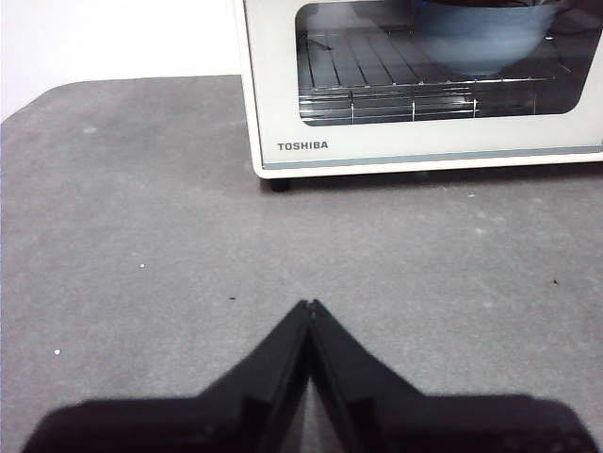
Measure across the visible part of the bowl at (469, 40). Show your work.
Actual size ≈ 9.2 cm
Edge pixels: (416, 37), (541, 39)
Size in the image = √((541 − 416)² + (39 − 37)²) = 125 px
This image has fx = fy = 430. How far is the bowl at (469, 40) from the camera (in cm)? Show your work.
Distance = focal length × actual size ÷ size in the image = 430 × 9.2 ÷ 125 = 31.6 cm
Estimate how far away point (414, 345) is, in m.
0.251
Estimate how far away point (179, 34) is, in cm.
68.0
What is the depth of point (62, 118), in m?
0.571
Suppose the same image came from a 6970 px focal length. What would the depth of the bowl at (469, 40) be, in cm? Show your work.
Distance = focal length × actual size ÷ size in the image = 6970 × 9.2 ÷ 125 = 513.0 cm
